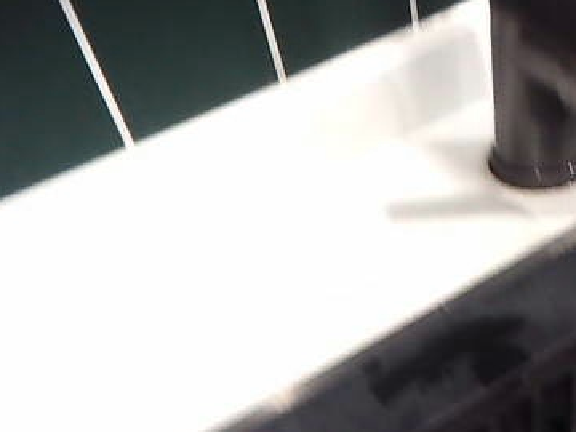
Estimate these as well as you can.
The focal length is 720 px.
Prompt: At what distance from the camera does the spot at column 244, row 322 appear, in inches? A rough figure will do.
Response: 12 in.

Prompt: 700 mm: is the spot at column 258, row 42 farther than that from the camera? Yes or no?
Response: No.

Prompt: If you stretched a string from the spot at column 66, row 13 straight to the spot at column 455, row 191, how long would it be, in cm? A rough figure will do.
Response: Close to 19 cm.

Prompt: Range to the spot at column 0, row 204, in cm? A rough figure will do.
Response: 32 cm from the camera.

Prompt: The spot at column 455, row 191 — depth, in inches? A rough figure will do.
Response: I'd estimate 14 in.

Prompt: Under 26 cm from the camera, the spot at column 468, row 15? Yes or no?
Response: No.

